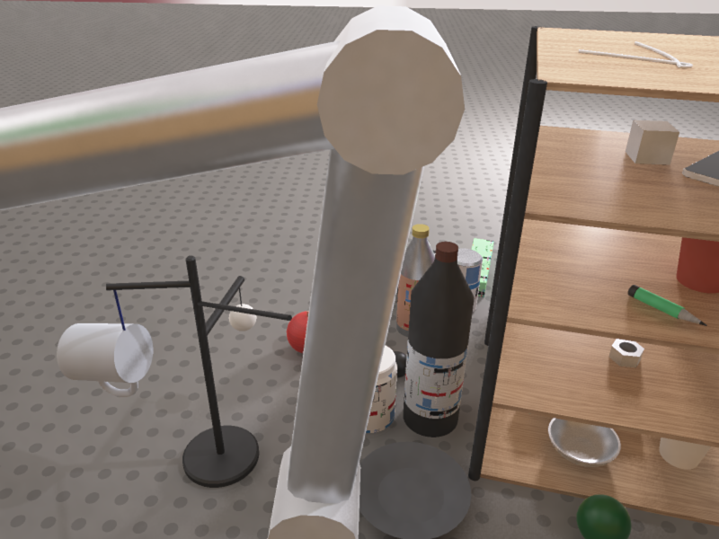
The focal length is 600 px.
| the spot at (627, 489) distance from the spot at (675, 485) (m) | 0.070 |
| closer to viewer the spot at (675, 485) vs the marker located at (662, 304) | marker located at (662, 304) |
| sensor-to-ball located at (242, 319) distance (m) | 0.862 |
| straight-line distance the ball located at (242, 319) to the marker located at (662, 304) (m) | 0.553 |
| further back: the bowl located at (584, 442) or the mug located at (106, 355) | bowl |
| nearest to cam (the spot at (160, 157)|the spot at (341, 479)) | spot at (160, 157) |
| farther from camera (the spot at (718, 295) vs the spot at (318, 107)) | spot at (718, 295) |
